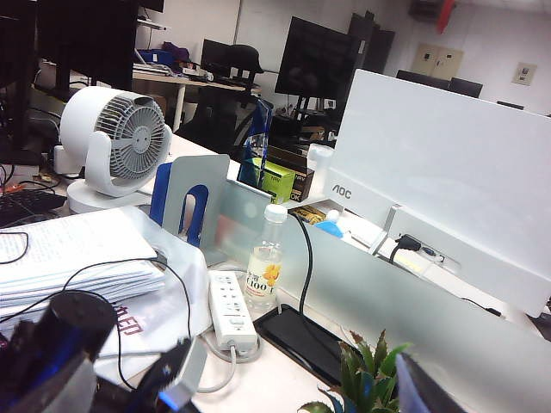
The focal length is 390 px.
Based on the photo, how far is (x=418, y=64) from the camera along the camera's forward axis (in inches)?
251.96

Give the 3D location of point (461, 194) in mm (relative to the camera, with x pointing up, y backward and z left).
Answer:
(20, -741, -341)

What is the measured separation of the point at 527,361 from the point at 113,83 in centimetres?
126.8

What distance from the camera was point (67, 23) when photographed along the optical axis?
1312 millimetres

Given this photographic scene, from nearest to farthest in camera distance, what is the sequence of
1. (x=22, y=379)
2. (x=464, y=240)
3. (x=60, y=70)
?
(x=22, y=379), (x=464, y=240), (x=60, y=70)

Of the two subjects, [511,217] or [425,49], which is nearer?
[511,217]

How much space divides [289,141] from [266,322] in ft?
15.390

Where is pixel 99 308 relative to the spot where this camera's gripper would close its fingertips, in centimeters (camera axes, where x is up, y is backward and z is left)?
(-6.0, -27.5, 16.2)

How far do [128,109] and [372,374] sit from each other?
2.520 feet

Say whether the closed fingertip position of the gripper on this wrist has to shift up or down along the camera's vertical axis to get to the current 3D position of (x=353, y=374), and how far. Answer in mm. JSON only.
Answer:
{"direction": "down", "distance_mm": 83}

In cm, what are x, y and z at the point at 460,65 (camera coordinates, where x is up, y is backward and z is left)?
(222.7, -628.0, -286.4)

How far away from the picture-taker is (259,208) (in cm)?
83.0

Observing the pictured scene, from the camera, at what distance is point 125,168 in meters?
0.891

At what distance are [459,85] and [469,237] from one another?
14.775 feet

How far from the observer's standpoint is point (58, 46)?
1362mm

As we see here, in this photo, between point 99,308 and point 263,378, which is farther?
point 263,378

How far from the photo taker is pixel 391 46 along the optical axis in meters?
6.396

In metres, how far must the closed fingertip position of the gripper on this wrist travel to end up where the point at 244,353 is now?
0.562

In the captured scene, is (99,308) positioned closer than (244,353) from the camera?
Yes

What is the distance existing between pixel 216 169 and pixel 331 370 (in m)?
0.449

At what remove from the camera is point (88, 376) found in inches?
3.62

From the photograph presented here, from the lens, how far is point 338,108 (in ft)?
18.084

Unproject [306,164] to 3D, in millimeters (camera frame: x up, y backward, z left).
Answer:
(112, -1083, -73)

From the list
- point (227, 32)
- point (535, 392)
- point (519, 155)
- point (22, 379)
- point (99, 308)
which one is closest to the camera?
point (22, 379)

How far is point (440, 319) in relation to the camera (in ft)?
2.119

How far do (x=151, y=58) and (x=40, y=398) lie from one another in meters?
4.199

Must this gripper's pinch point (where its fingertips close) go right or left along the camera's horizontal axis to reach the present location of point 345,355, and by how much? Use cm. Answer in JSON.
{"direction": "right", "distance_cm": 5.7}
